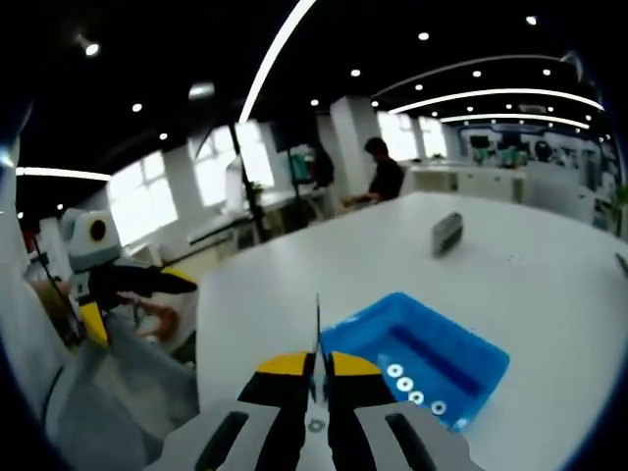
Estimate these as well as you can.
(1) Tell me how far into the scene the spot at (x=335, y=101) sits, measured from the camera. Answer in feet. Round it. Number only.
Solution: 12
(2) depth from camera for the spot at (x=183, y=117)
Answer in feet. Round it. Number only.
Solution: 8
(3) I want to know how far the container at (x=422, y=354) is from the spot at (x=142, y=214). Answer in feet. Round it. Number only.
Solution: 15
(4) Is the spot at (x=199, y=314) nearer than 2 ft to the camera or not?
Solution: yes
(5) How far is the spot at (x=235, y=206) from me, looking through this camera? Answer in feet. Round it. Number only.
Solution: 3
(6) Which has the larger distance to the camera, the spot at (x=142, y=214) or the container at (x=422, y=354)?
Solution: spot at (x=142, y=214)
